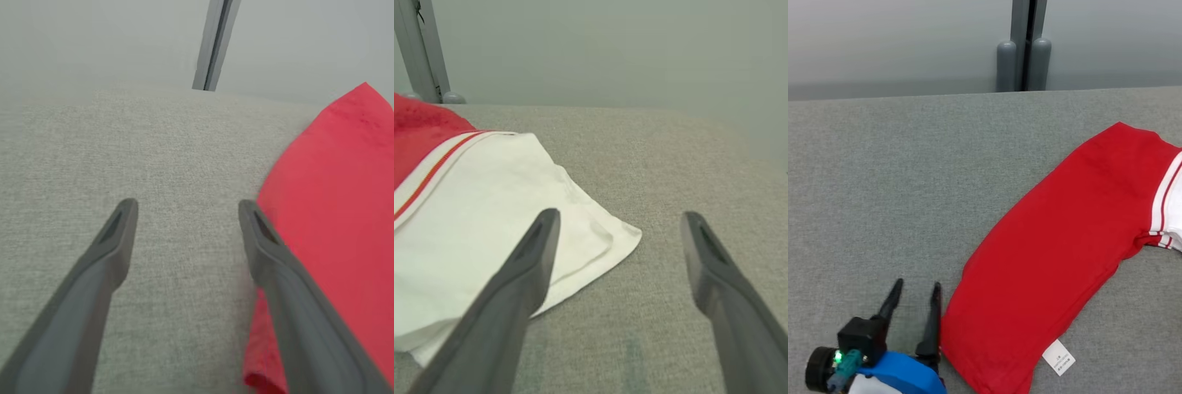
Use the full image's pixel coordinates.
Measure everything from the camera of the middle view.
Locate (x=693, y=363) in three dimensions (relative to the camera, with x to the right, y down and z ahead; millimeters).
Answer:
(50, 82, 149)

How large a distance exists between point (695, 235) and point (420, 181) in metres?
0.167

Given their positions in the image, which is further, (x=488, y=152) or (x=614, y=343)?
(x=488, y=152)

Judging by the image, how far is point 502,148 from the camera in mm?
212

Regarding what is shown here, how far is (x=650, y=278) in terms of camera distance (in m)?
0.183

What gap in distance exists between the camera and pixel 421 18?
542mm

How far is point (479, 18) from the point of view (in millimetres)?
543

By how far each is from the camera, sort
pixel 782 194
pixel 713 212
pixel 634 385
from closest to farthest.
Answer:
pixel 634 385 → pixel 713 212 → pixel 782 194

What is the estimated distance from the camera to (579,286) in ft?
0.569

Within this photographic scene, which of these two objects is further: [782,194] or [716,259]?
[782,194]

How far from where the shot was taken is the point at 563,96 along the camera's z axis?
25.04 inches

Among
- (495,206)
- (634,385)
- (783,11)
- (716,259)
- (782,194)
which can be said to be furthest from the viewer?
(783,11)

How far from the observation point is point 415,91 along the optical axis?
60.4 cm

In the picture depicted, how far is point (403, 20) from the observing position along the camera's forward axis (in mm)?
534

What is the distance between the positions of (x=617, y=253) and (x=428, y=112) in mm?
169

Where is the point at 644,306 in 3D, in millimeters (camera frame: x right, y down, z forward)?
(29, 60, 169)

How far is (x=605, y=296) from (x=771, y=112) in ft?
2.277

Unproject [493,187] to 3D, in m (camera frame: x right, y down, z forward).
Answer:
(-0.059, -0.006, 0.201)

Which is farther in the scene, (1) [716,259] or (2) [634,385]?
(2) [634,385]

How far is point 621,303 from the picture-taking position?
17.0 cm

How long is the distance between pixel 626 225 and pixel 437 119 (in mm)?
158

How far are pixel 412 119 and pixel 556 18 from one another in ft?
1.350

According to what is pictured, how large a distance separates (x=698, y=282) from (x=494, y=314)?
0.174 feet
